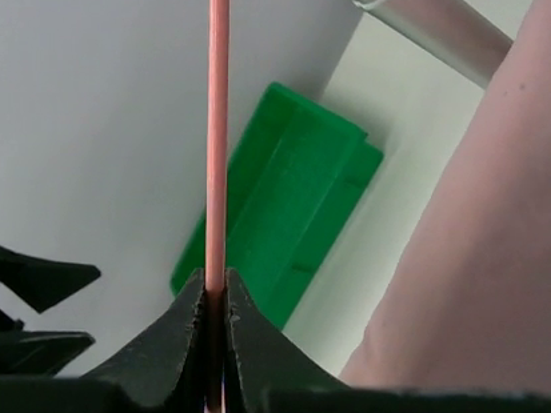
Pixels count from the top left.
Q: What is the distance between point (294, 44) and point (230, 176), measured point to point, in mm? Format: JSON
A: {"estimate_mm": 226}
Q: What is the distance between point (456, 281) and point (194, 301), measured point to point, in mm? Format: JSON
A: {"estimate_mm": 90}
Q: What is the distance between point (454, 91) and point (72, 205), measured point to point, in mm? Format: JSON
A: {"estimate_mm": 537}
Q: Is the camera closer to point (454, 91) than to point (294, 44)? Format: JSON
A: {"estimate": true}
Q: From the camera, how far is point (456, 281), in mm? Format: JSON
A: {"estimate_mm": 165}
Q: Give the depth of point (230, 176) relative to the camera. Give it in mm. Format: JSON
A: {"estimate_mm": 814}
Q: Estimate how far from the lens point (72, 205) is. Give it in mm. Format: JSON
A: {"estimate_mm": 753}
